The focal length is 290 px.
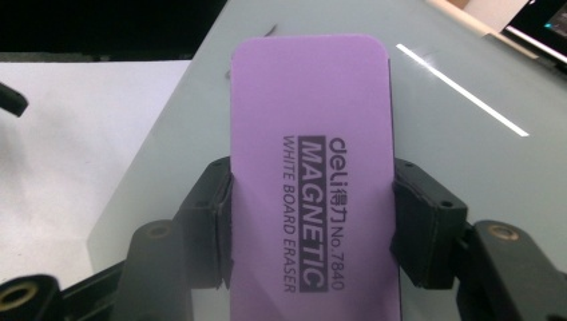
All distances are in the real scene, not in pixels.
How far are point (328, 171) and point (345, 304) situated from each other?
3.9cm

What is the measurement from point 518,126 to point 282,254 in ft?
0.299

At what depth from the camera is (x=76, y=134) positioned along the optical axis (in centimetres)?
33.9

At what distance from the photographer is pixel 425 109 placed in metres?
0.113

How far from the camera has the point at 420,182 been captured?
0.263ft

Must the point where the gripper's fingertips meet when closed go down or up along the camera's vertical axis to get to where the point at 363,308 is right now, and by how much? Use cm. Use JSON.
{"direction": "down", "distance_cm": 3.7}

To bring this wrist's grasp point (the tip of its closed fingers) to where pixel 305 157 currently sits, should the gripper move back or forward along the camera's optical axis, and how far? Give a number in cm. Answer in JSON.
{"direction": "back", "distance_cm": 2.4}

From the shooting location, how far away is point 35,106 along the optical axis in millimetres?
345

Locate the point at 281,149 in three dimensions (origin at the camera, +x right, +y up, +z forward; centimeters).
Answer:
(0.0, 0.3, 8.9)

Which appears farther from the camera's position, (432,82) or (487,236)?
(432,82)

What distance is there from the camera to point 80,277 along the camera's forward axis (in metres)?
0.248

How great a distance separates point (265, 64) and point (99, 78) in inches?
16.50

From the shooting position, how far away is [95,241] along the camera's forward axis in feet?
0.826

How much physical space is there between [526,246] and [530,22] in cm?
165.9

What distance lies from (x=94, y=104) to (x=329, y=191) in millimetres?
398

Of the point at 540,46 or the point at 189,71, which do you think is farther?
the point at 540,46

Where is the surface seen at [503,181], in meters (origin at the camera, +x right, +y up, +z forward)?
(0.078, -0.007, 0.102)

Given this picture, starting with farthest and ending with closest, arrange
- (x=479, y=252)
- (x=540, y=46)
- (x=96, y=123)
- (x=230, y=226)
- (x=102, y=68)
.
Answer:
1. (x=540, y=46)
2. (x=102, y=68)
3. (x=96, y=123)
4. (x=230, y=226)
5. (x=479, y=252)

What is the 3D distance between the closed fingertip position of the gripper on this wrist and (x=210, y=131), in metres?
0.077

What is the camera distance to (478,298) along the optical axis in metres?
0.063

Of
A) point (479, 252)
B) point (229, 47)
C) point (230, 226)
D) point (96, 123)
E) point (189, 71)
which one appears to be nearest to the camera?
point (479, 252)

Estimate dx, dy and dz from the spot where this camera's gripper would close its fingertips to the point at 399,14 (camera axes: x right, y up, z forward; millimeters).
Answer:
(37, 64, 2)

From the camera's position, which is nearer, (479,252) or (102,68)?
(479,252)

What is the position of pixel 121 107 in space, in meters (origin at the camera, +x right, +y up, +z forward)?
(-0.218, 0.071, 0.389)

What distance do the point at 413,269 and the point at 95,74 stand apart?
0.478 meters

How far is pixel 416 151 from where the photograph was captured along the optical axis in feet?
0.375

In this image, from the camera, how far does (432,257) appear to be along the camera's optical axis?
0.071 m
